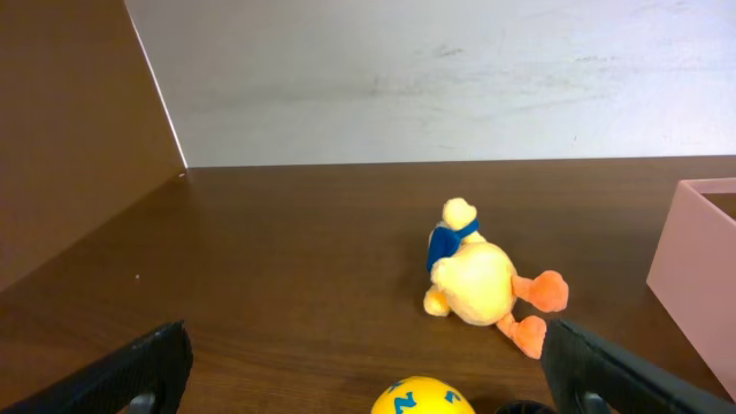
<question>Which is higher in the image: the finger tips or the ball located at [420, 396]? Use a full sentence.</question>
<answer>In the image, the finger tips appear higher than the ball located at [420, 396].</answer>
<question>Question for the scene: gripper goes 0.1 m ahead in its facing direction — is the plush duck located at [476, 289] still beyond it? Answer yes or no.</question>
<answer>Yes.</answer>
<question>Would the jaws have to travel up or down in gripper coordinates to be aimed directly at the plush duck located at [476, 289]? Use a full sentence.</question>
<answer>To aim directly at the plush duck located at [476, 289], the end effector must shift, in its own frame, down.</answer>
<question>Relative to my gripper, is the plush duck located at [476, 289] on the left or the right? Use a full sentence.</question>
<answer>Aligning the TCP with the plush duck located at [476, 289] requires a shift to the right.</answer>
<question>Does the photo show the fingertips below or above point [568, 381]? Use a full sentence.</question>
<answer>In the photo, the fingertips are above point [568, 381].</answer>
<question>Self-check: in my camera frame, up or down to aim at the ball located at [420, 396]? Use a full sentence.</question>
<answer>In the wrist camera frame, the gripper points at the ball located at [420, 396] by going down.</answer>
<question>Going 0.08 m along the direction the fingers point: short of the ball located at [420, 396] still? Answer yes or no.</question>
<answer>No.</answer>
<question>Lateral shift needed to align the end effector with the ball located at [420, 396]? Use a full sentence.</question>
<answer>Seen from the wrist camera, the ball located at [420, 396] is offset from the fingertips by 0.028 m right.</answer>
